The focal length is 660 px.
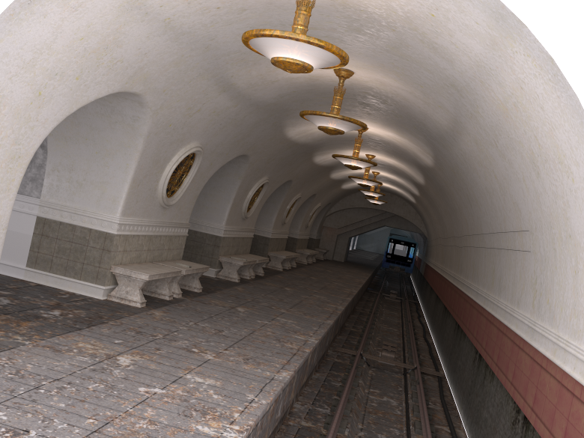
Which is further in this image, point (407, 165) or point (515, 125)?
point (407, 165)

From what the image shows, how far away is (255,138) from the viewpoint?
13437 mm

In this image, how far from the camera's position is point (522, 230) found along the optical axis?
7.87 m

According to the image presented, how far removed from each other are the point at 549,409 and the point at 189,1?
5.17m

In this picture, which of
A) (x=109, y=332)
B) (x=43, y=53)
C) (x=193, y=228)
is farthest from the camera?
(x=193, y=228)

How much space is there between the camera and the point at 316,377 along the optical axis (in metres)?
12.2

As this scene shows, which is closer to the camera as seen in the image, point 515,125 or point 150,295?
point 515,125

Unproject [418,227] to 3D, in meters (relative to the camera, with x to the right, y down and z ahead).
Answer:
(6.30, 0.41, 33.12)

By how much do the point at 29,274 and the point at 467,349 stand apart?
8.00m

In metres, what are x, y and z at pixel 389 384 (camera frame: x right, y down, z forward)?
(1.99, 3.37, 13.60)

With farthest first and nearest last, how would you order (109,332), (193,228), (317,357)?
(193,228) > (317,357) > (109,332)

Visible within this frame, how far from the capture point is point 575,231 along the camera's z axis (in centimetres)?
569

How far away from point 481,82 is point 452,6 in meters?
1.32

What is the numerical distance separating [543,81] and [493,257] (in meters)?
6.08

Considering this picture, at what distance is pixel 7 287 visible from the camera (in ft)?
29.4

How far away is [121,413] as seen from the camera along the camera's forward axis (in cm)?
510

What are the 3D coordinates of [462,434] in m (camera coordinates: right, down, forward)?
(2.68, 3.40, 10.57)

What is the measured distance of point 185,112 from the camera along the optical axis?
973cm

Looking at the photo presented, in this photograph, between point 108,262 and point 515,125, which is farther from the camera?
point 108,262

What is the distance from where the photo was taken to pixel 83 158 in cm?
968

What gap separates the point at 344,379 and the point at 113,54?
758cm

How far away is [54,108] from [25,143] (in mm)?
472

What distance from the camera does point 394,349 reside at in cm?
1607
